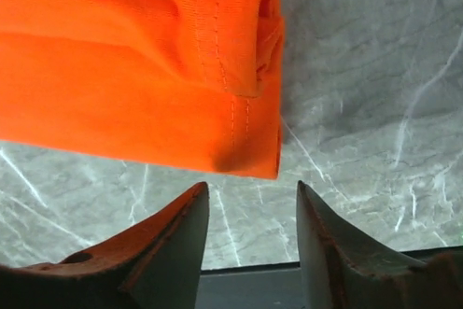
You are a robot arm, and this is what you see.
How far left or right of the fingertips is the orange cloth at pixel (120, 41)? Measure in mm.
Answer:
42 mm to the left.
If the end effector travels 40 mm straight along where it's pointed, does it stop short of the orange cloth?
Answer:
No.
